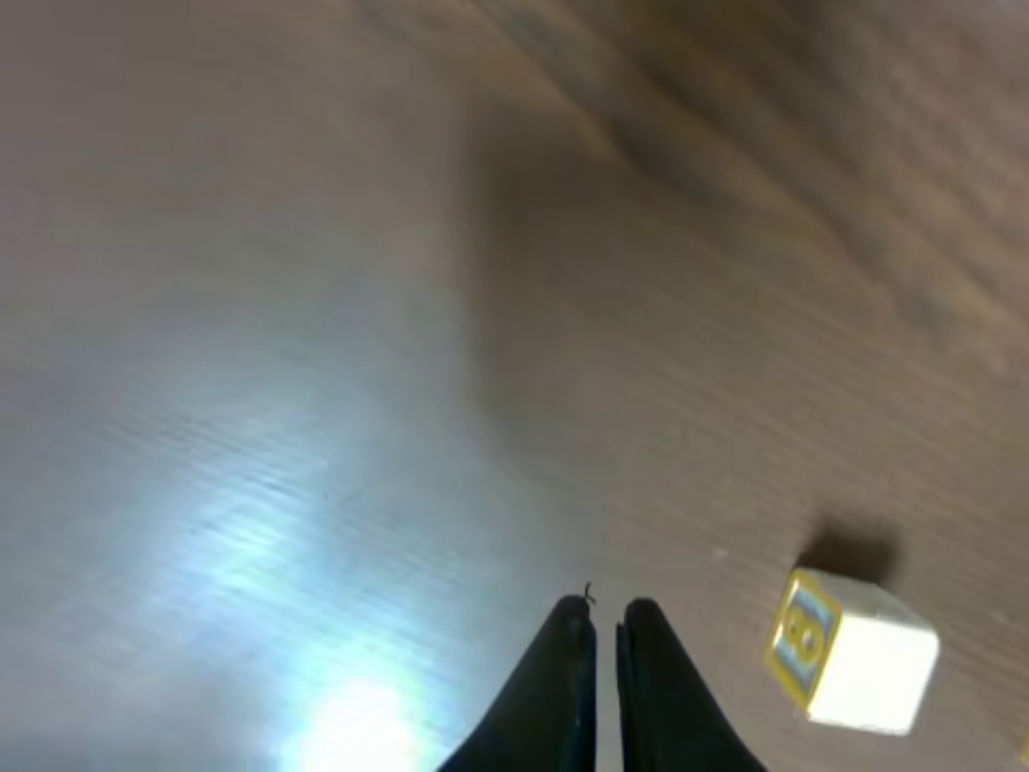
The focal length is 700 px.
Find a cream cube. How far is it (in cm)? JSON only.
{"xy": [858, 648], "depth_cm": 17.6}
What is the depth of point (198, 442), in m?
0.16
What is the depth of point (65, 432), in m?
0.16
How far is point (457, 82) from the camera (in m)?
0.16
